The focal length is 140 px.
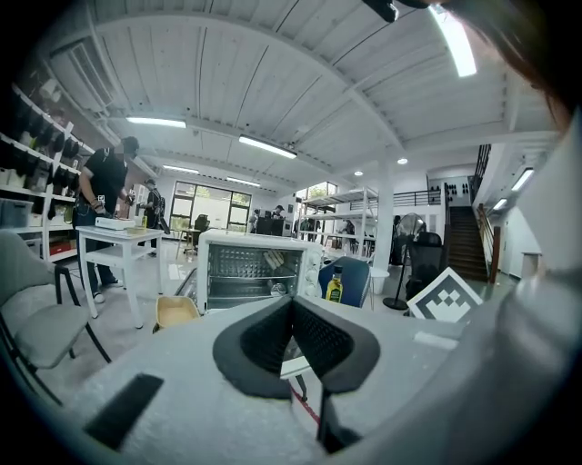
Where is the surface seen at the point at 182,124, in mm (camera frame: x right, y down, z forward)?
(-1822, -1735, 1613)

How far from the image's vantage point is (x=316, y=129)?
2250mm

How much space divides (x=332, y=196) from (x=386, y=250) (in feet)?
5.265

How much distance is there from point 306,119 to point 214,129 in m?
1.741

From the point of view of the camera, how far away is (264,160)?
3695 millimetres

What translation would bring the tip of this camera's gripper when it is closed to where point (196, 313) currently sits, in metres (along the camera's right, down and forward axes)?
(-0.279, 0.196, 0.202)

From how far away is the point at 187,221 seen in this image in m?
4.108

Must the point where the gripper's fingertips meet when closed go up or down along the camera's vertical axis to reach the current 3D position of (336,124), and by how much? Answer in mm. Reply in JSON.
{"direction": "up", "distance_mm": 1904}

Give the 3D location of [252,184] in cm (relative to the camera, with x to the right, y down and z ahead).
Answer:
(-140.6, -157.5, 481.0)

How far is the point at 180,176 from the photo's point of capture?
3935mm

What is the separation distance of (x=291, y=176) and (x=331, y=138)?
2.414 metres

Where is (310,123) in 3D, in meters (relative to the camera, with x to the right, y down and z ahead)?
(0.361, -1.899, 2.145)

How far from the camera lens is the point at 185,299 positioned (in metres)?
0.358

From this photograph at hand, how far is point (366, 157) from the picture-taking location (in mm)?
2732

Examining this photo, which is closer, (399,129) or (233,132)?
(399,129)

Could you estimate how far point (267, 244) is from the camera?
0.429 meters

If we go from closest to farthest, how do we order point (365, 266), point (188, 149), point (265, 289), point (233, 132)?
point (265, 289)
point (365, 266)
point (233, 132)
point (188, 149)

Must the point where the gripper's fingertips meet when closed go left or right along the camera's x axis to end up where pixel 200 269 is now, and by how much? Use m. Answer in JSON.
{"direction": "left", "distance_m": 0.264}

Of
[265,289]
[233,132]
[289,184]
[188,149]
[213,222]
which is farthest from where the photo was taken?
[289,184]

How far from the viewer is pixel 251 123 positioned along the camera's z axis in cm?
219.9

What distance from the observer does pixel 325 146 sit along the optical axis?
2.774 m

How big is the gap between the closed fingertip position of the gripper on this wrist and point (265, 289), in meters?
0.537

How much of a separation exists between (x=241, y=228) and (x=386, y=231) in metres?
4.295

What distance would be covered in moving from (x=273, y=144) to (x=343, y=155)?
5.674ft

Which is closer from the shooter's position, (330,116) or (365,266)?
(365,266)

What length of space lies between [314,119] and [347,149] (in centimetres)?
113.6

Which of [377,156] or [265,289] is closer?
[265,289]
